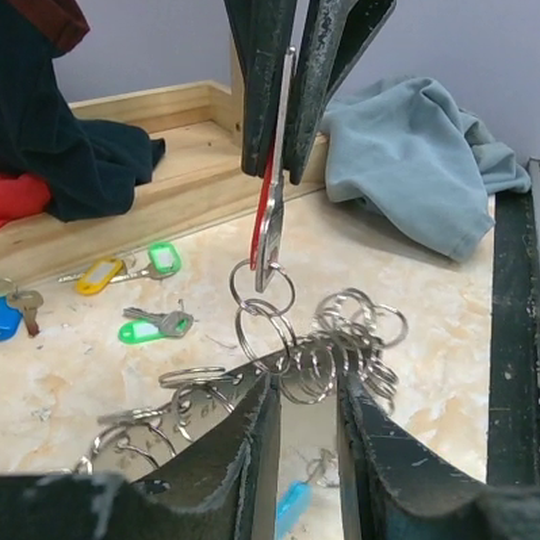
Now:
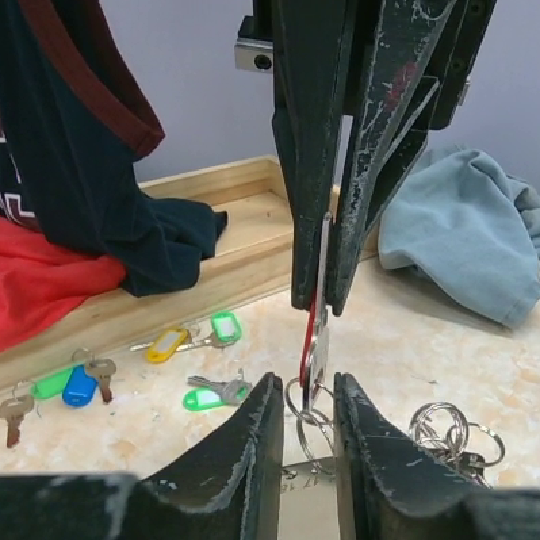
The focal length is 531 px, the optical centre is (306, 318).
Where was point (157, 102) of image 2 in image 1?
[84, 16]
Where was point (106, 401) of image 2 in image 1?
[32, 334]
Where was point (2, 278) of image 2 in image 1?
out of view
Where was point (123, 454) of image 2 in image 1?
[53, 388]
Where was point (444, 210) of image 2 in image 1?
[394, 140]
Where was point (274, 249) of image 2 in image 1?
[215, 176]
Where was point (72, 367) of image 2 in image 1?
out of view
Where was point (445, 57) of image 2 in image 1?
moved
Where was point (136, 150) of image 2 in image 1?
[55, 43]
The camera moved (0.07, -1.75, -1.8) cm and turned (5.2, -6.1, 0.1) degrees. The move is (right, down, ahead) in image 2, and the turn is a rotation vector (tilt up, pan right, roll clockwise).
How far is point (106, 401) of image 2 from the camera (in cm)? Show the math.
Same point in image 1: (32, 334)
Lens distortion: small
With the camera's turn undone = (32, 334) rotated by (-5.2, 6.1, -0.1) degrees = (99, 381)
Shift in y = 381 - 401 = -20 px
Pixels from centre = 381 - 318 = 63 px
Depth = (focal length × move down - pixels from centre × move ahead) / shift = (531 × (-1.75) - 63 × (-1.8)) / (-20) = (-929.25 - (-113.4)) / (-20) = -815.85 / (-20) = 40.8 cm
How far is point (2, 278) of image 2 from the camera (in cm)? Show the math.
Same point in image 1: out of view, so can't triangulate
Estimated depth ≈ 38.5 cm
